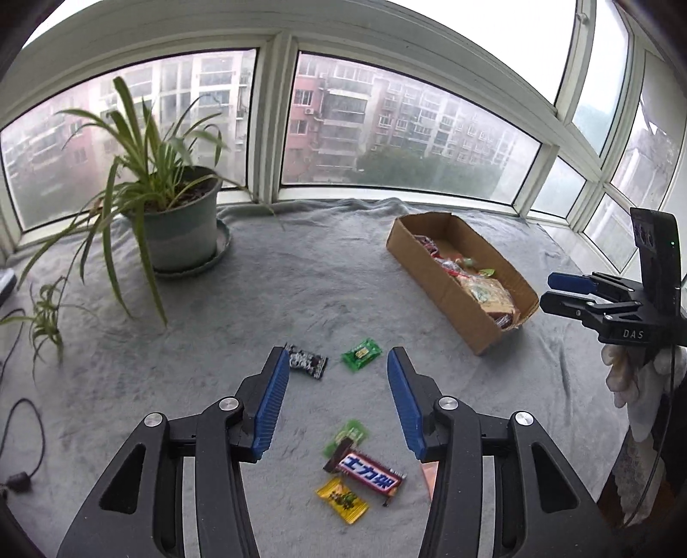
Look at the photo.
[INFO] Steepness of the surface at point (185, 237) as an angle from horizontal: 81 degrees
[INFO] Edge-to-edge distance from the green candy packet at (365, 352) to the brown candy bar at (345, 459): 88 millimetres
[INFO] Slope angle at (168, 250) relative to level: 83 degrees
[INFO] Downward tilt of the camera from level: 43 degrees
